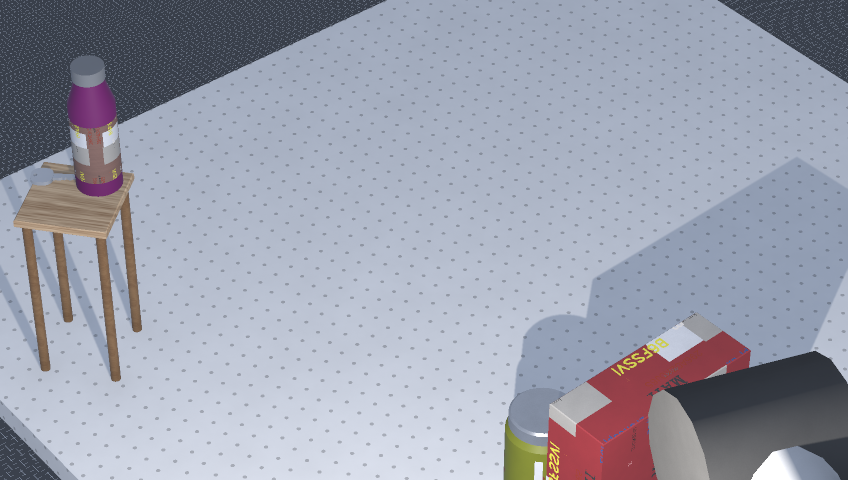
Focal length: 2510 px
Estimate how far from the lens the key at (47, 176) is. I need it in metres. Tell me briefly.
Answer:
2.30 m or so.
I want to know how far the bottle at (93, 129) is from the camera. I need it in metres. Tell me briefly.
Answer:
2.23 m or so.
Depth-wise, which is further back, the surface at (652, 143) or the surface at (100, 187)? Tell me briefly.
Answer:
The surface at (652, 143) lies farther out.
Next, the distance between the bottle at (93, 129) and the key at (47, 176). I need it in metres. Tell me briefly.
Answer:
My estimate is 0.09 m.
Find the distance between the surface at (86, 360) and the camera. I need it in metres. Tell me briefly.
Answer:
Its depth is about 2.39 m.
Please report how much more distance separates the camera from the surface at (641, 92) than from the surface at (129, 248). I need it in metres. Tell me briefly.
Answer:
Estimated 0.36 m.
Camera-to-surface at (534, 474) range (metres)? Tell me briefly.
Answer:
The depth is 2.14 m.
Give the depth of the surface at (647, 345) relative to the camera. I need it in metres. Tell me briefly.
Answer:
Around 2.09 m.
